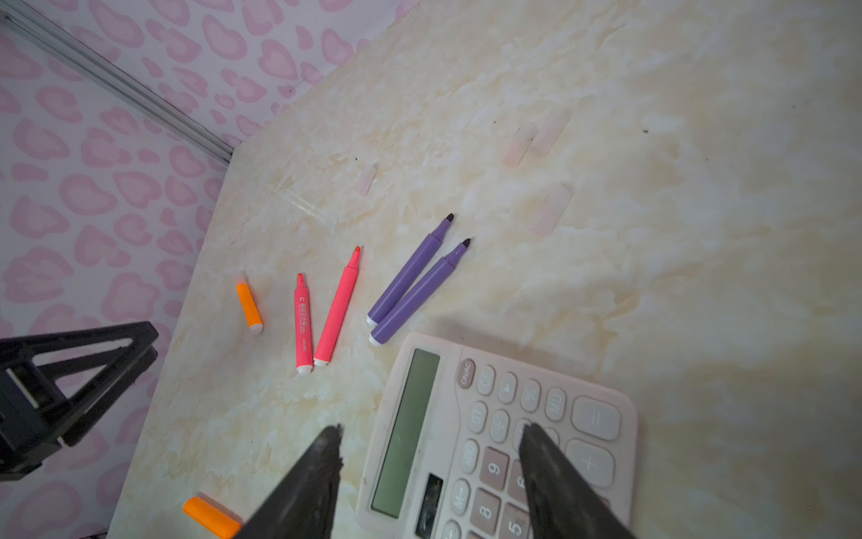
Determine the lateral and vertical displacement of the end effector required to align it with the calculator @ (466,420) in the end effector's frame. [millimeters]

right by 26, then down by 79

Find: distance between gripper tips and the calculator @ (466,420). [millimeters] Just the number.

108

